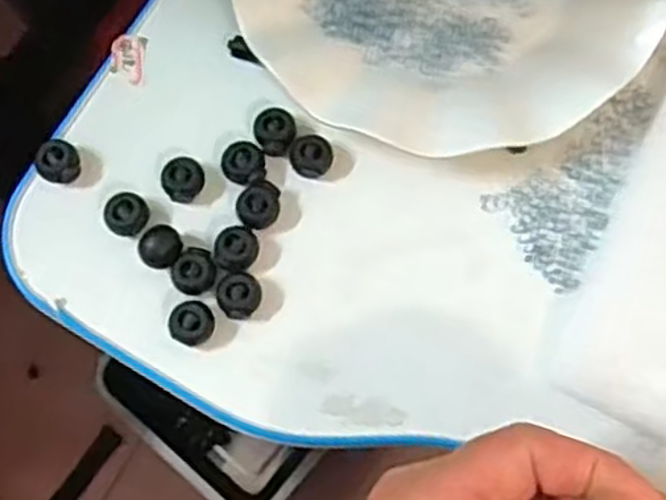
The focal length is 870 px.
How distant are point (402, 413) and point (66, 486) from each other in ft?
2.425

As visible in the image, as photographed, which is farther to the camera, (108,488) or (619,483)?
(108,488)

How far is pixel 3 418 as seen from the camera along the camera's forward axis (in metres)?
0.987

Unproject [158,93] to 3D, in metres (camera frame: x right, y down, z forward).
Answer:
(-0.076, -0.068, 0.373)

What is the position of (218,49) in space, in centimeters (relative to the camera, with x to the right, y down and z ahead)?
(-5.0, -8.8, 37.6)

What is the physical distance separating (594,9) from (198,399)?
0.755ft

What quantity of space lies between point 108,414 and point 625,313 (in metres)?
0.757

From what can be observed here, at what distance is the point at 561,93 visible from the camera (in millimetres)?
355

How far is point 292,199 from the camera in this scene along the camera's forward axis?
0.360m

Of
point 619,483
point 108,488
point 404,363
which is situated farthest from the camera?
point 108,488

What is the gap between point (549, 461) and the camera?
268 mm

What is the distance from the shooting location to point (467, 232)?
358 mm

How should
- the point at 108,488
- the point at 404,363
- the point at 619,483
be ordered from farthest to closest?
1. the point at 108,488
2. the point at 404,363
3. the point at 619,483

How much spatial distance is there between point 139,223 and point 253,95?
0.242 feet

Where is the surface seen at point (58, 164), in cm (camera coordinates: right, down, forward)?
(-11.4, -3.6, 35.6)

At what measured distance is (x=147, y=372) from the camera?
0.348 m

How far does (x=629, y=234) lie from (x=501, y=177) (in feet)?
0.183

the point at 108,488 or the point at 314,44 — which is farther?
the point at 108,488

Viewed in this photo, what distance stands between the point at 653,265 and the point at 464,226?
0.250ft

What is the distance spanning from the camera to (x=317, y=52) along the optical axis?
0.365 meters

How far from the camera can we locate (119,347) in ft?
1.148

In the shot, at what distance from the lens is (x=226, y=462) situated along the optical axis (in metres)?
0.932

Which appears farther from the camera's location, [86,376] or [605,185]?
[86,376]
